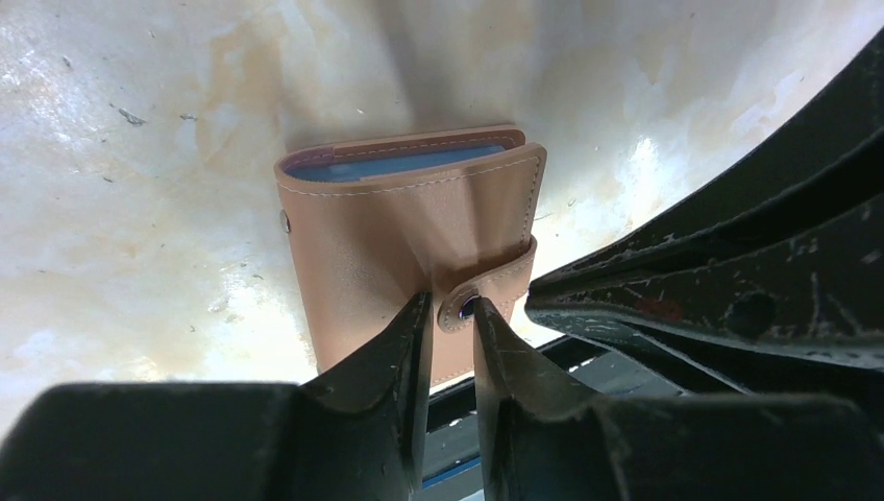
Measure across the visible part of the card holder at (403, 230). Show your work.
Actual span ≈ 7.9 cm
Edges: (297, 274), (535, 248)
Span in pixels = √((535 - 297)² + (274 - 248)²) = 239 px
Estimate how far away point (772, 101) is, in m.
0.171
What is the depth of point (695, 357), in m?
0.105
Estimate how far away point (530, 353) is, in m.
0.096
